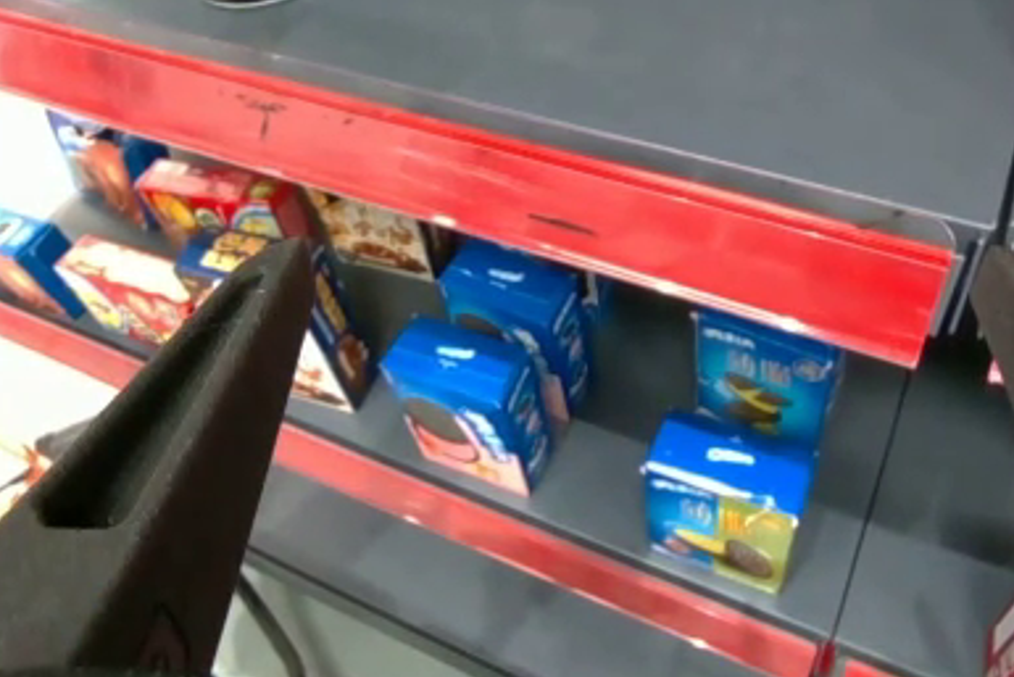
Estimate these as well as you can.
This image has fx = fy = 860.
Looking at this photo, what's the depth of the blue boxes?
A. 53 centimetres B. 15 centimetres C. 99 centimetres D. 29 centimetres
A. 53 centimetres
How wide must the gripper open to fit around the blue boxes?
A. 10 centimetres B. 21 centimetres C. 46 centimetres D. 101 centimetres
A. 10 centimetres
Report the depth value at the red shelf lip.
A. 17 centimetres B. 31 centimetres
B. 31 centimetres
